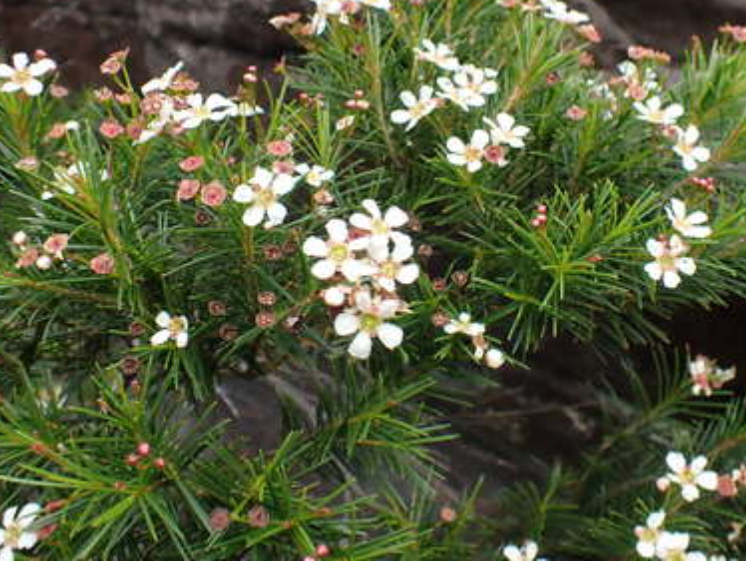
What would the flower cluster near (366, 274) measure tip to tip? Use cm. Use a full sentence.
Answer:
The actual length of the flower cluster near (366, 274) is close to 3.1 centimeters.
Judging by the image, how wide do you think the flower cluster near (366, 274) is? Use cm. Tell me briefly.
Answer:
In reality, the flower cluster near (366, 274) is 2.1 centimeters wide.
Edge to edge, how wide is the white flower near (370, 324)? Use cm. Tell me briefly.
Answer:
In reality, the white flower near (370, 324) is 1.3 centimeters wide.
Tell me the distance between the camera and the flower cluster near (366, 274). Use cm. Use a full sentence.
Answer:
The distance between the lens and the flower cluster near (366, 274) is 22.4 centimeters.
